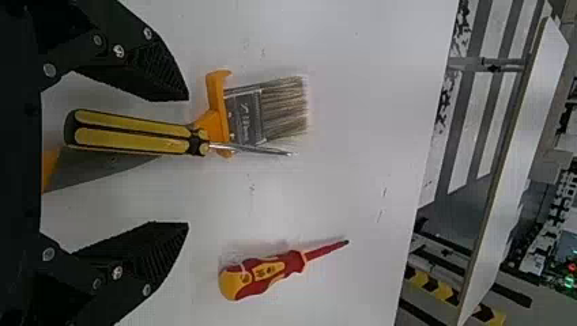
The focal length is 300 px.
camera proximity the spot at pixel (316, 288) vs the spot at pixel (455, 188): spot at pixel (316, 288)
camera depth of the spot at pixel (482, 29) (centimeters): 250
depth to the spot at pixel (222, 156) (centimeters): 24
depth reading for the spot at pixel (248, 34) (centimeters): 23
the spot at pixel (396, 154) depth (centimeters): 45
